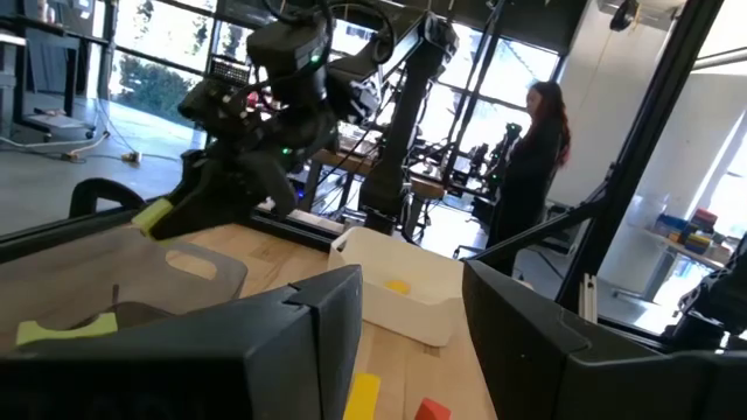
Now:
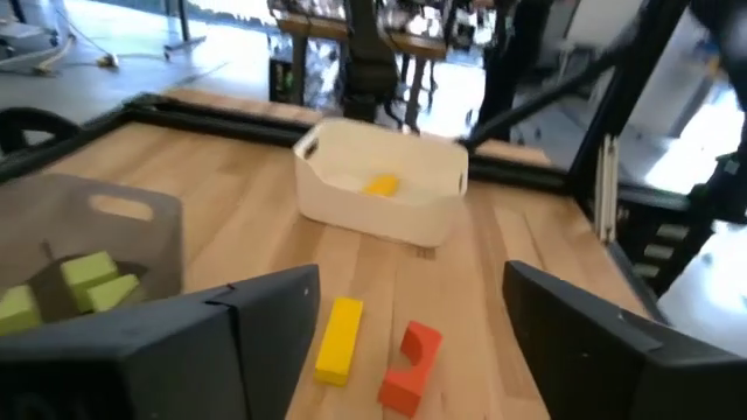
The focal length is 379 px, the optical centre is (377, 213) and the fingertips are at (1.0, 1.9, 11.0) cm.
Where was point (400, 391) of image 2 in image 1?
out of view
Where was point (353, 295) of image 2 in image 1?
[371, 372]
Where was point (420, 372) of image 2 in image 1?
out of view
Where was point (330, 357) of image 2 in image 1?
[354, 418]
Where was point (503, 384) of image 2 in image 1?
out of view
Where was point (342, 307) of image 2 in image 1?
[362, 380]
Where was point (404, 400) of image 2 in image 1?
out of view
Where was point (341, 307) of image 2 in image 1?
[361, 380]
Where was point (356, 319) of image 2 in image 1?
[375, 391]
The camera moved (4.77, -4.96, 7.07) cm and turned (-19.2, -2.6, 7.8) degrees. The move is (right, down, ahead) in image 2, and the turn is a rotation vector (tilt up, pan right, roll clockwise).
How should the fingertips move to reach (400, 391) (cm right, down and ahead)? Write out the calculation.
Match in image 1: out of view, so can't triangulate
Estimated depth ≈ 26.4 cm
Right of the camera ≈ 1.6 cm
Down from the camera ≈ 12.6 cm
From the fingertips = (right, down, depth) - fingertips = (1.6, 12.6, 26.4) - (1.0, 1.9, 11.0) = (0.6, 10.7, 15.4) cm
Between the fingers? no
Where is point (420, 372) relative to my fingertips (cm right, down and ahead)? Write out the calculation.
Match in image 1: out of view, so can't triangulate
Estimated depth ≈ 27.0 cm
Right of the camera ≈ 3.1 cm
Down from the camera ≈ 11.5 cm
From the fingertips = (right, down, depth) - fingertips = (3.1, 11.5, 27.0) - (1.0, 1.9, 11.0) = (2.1, 9.6, 16.0) cm
Between the fingers? no
